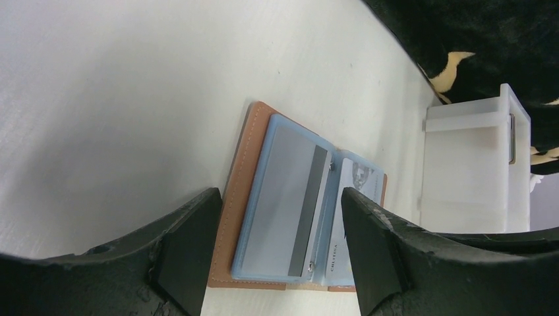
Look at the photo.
The scene depth at the spot at pixel column 294, row 163 is 180 millimeters.
The camera is separated from the spot at pixel column 411, row 155 by 304 millimeters.
The scene depth at the spot at pixel column 151, row 21 is 132 millimeters.
The z-distance from the camera to the spot at pixel column 136, row 174 is 127 millimeters.
Looking through the camera, the spot at pixel column 298, row 164 is about 182 millimeters away.
